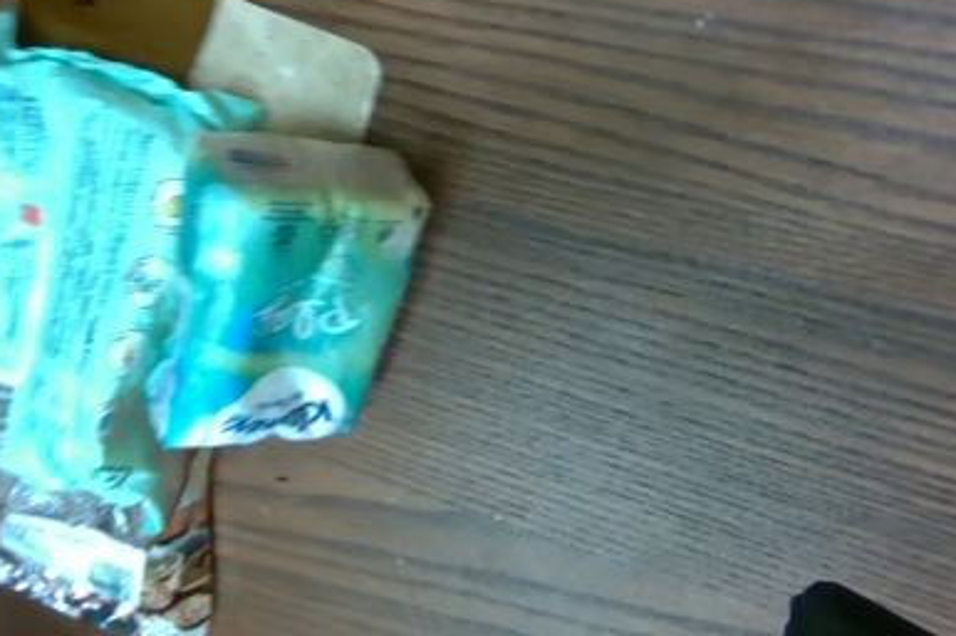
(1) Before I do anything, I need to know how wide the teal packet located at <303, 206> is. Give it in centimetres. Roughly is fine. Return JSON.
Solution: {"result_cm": 5}
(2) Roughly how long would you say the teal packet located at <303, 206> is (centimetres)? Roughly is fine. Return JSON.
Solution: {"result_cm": 7}
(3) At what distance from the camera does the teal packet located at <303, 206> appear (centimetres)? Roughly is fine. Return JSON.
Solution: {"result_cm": 16}
